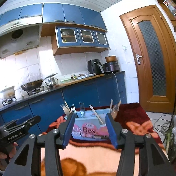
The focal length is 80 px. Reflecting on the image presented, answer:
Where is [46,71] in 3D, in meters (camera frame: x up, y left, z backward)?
(0.276, 0.671, -1.203)

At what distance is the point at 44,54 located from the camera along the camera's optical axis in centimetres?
117.1

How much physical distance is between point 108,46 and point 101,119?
1660mm

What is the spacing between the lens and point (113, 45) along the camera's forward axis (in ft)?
4.98

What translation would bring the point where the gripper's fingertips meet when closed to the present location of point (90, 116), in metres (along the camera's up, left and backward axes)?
(-0.074, -0.006, -0.216)

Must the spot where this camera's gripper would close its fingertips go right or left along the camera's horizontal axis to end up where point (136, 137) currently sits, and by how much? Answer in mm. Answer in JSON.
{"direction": "right", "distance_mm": 47}

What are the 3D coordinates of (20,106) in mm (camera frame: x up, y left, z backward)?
(-167, 655, -591)

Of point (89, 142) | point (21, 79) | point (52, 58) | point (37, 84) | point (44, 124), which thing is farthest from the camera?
point (52, 58)

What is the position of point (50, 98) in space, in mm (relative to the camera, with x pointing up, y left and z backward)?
(-107, 382, -786)

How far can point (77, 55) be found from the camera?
151.4 centimetres

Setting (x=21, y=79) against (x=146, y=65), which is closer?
(x=21, y=79)

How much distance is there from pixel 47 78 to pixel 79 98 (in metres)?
0.64

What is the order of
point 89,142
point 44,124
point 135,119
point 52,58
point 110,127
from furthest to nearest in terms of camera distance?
point 52,58 > point 44,124 > point 135,119 > point 89,142 > point 110,127

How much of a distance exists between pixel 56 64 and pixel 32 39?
23.83 inches

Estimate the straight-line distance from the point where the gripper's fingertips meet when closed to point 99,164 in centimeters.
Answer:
19.3

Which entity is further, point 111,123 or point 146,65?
point 146,65

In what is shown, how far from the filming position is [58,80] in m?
1.26

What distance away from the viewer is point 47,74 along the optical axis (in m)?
1.22

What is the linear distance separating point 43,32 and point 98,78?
1.18m

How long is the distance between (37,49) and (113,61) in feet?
4.51

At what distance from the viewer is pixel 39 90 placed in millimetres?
927

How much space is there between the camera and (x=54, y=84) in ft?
3.93

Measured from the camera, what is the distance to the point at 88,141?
0.950 ft

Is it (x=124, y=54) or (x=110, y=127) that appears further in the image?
(x=124, y=54)

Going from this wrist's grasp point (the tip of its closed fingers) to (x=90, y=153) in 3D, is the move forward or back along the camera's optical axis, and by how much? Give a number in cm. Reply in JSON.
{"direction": "forward", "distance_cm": 9.5}

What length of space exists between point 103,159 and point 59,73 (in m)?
1.34

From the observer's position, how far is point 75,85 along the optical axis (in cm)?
94.9
